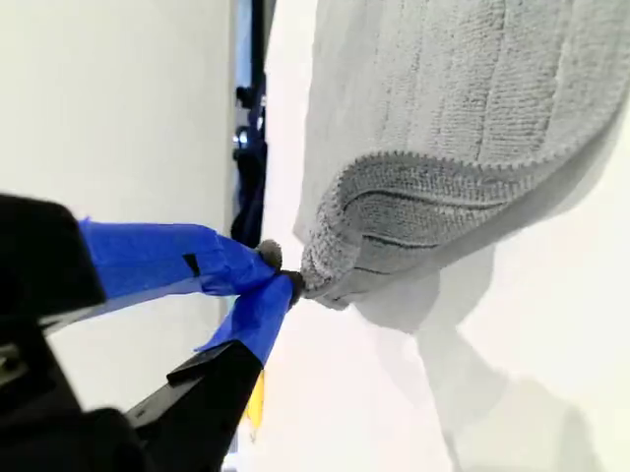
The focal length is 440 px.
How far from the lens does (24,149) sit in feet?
1.848

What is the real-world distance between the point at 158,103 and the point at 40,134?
154mm

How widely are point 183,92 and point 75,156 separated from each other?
0.171 meters

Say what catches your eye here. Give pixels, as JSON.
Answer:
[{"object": "towel", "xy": [443, 118]}]

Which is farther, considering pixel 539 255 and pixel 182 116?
pixel 182 116

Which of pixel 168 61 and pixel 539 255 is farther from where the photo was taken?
pixel 168 61

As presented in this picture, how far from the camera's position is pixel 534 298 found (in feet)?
0.373

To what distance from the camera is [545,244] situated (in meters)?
0.110

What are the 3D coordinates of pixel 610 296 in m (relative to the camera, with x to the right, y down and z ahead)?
(0.062, 0.013, 0.095)

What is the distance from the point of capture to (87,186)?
60.8cm

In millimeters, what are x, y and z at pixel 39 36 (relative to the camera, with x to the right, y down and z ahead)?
(-344, -245, 548)

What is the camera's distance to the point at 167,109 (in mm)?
639

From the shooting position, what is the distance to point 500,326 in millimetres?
124

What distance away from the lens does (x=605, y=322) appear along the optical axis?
0.314ft

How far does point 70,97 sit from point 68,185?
0.373 ft

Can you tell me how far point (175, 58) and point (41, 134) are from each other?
0.665 feet

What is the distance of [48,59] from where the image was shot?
558 millimetres
